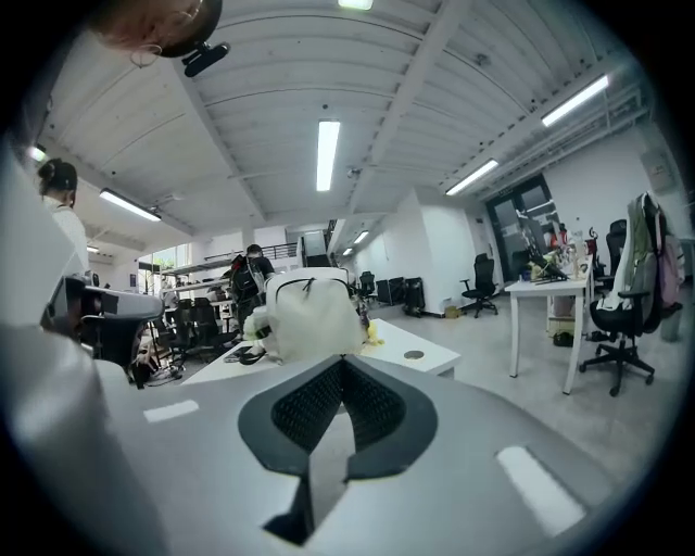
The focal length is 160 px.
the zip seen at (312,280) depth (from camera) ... 0.5 metres
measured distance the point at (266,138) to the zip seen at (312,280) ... 2.1 metres
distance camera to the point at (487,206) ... 3.5 metres
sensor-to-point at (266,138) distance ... 1.5 metres
